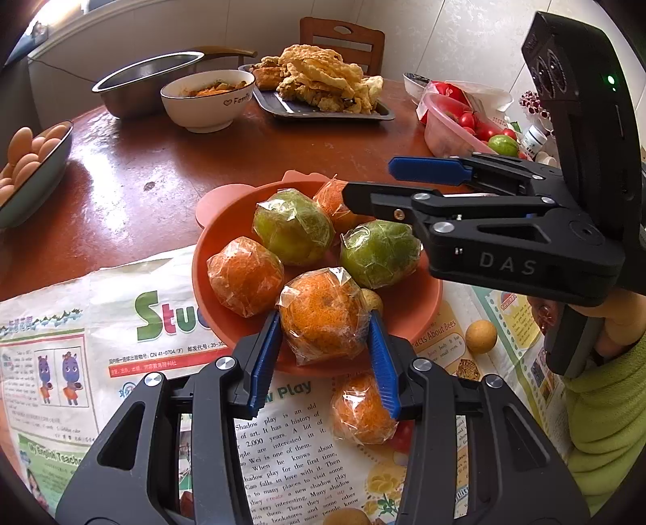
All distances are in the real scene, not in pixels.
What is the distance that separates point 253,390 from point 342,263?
0.10 m

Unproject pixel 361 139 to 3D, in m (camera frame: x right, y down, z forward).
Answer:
(0.049, -0.151, 0.289)

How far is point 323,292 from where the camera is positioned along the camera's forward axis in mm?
106

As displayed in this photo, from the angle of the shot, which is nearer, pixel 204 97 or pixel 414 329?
pixel 414 329

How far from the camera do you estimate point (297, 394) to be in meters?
0.12

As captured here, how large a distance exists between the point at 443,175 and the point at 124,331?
226mm

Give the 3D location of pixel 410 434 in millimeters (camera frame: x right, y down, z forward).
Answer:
(46, 92, 100)

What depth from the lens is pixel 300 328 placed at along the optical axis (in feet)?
0.33

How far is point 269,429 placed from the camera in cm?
10.7

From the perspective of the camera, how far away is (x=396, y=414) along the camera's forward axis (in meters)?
0.06

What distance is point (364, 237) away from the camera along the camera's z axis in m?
0.14

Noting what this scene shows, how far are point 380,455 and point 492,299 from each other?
16.6 centimetres

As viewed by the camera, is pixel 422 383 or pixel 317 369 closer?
pixel 422 383

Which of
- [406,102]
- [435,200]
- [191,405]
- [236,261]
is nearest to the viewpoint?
[191,405]

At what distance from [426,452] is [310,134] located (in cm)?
30.4

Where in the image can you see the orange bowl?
(218, 242)

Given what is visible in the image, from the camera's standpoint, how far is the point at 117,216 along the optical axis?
15.9 centimetres

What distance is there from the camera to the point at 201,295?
0.12 m

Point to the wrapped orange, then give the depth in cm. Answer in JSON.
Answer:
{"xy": [321, 313], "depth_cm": 10.1}
